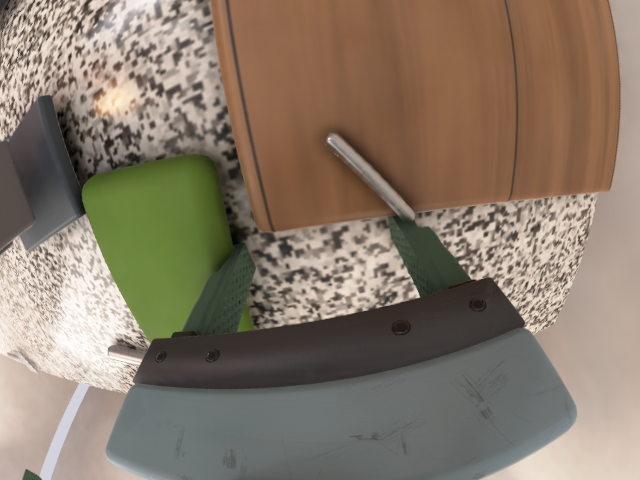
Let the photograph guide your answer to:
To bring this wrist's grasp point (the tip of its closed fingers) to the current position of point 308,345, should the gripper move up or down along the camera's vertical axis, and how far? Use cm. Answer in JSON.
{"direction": "down", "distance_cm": 2.6}

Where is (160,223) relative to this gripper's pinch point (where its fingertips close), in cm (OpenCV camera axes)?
(-8.2, -0.9, -3.6)

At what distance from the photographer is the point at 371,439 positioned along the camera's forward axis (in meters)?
0.04

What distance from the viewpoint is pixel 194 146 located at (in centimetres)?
12.3

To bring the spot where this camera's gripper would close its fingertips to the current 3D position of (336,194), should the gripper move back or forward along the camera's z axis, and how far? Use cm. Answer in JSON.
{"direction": "back", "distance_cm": 3.1}

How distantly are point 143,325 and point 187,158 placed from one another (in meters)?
0.14

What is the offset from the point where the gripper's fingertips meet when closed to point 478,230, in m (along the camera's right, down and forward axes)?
(0.110, -0.007, 0.001)

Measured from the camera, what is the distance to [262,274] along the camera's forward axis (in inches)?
6.52

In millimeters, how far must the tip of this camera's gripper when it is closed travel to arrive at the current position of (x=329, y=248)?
10

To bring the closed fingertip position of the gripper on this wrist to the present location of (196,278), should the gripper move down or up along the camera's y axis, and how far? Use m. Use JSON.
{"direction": "down", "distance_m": 0.022}

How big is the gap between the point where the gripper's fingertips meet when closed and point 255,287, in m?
0.06

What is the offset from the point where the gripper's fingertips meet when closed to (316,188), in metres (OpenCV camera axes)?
(0.000, -0.024, -0.033)

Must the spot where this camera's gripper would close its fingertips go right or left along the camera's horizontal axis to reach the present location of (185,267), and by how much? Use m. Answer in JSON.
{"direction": "left", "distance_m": 0.074}

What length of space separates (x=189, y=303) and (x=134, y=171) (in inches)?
3.38

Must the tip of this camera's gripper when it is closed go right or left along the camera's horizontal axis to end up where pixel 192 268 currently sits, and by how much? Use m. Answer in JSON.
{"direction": "left", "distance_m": 0.070}

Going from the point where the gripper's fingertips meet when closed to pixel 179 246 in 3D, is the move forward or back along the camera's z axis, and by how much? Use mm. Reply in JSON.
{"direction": "back", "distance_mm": 29}

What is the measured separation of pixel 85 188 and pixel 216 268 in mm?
99

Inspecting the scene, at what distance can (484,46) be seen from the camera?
0.08 m

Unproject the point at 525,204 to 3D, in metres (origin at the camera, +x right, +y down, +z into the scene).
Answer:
(0.150, -0.026, 0.144)

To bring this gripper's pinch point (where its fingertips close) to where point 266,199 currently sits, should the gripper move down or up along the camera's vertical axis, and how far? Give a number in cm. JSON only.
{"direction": "up", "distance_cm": 2.0}
